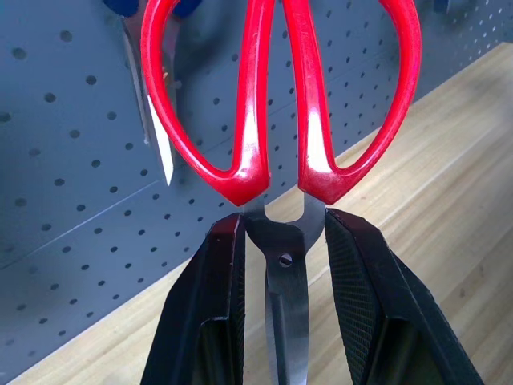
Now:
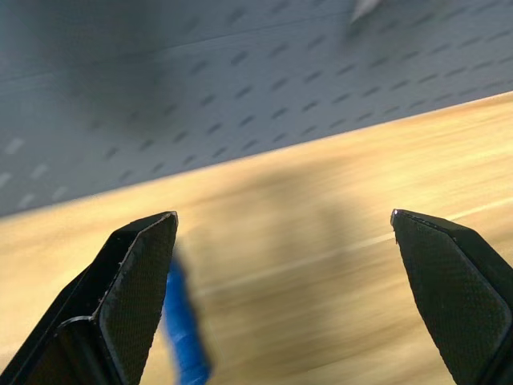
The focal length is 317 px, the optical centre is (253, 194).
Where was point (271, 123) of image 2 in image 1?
[151, 254]
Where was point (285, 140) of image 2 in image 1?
[171, 260]
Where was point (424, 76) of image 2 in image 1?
hidden
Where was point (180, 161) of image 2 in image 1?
[83, 314]
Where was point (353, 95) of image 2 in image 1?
[209, 209]
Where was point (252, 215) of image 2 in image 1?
hidden
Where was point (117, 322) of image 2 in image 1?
on the gripper
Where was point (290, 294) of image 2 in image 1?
out of view
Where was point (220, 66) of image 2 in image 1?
[85, 237]
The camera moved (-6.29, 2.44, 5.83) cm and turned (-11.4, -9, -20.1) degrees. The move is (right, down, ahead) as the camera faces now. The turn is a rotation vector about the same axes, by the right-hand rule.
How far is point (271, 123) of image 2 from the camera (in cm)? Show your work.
Same point in image 1: (151, 254)
Lens distortion: small
Corrected for the turn = (151, 254) rotated by (11.4, 9, 20.1) degrees = (201, 162)
Parallax in x = 201 − 271 = -70 px
Pixels from centre = 201 − 253 = -52 px
Depth = (focal length × move right − pixels from centre × move ahead) ÷ parallax = (317 × (-6.29) − (-52) × 5.83) ÷ (-70) = (-1993.93 − (-303.16)) ÷ (-70) = -1690.77 ÷ (-70) = 24.2 cm
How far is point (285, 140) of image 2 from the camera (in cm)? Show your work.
Same point in image 1: (171, 260)
Lens distortion: small
Corrected for the turn = (171, 260) rotated by (11.4, 9, 20.1) degrees = (216, 174)
Parallax in x = 216 − 285 = -69 px
Pixels from centre = 216 − 253 = -37 px
Depth = (focal length × move right − pixels from centre × move ahead) ÷ parallax = (317 × (-6.29) − (-37) × 5.83) ÷ (-69) = (-1993.93 − (-215.71)) ÷ (-69) = -1778.22 ÷ (-69) = 25.8 cm
